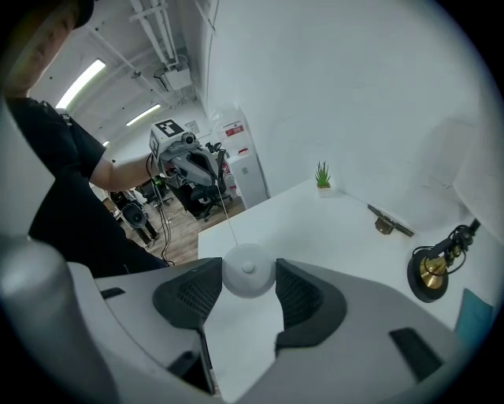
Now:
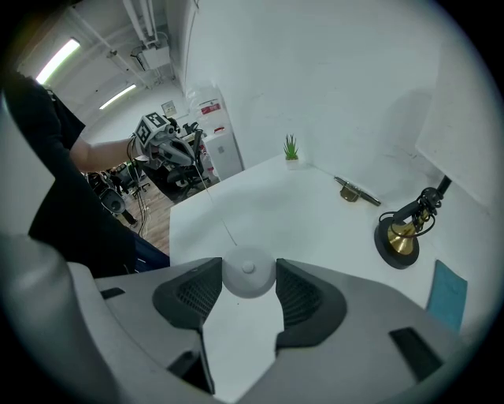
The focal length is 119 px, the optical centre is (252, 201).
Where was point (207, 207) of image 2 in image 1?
[238, 237]
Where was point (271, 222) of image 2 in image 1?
[307, 258]
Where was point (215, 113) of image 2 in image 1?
[239, 135]
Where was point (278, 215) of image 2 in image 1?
[314, 251]
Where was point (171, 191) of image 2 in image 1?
[194, 208]
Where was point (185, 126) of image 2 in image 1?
[208, 145]
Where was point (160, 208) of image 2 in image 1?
[182, 223]
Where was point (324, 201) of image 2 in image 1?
[360, 234]
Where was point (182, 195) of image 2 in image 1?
[204, 212]
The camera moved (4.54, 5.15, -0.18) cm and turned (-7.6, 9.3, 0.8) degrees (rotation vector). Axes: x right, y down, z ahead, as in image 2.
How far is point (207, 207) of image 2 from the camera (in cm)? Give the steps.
Match in image 1: (238, 237)
Lens distortion: small
Corrected for the turn = (238, 237) rotated by (7.6, -9.3, -0.8) degrees = (219, 222)
Disparity in y = 222 - 207 = 15 px
Pixels from centre = 222 - 201 = 21 px
Depth = (focal length × move down - pixels from centre × move ahead) / disparity = (119 × 5.15 - 21 × (-0.18)) / 15 = (612.85 - (-3.78)) / 15 = 616.63 / 15 = 41.1 cm
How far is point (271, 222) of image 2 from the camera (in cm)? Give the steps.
Match in image 1: (307, 258)
Lens distortion: too large to triangulate
Estimated depth ≈ 31.6 cm
